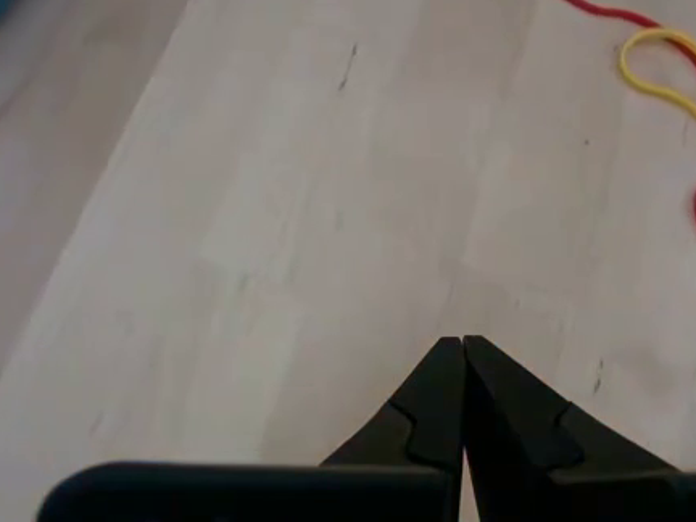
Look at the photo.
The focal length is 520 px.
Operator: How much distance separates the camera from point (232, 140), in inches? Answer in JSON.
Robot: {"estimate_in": 8.3}
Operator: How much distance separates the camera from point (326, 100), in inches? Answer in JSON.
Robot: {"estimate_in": 8.4}
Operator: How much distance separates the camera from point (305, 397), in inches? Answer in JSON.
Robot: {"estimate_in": 7.2}
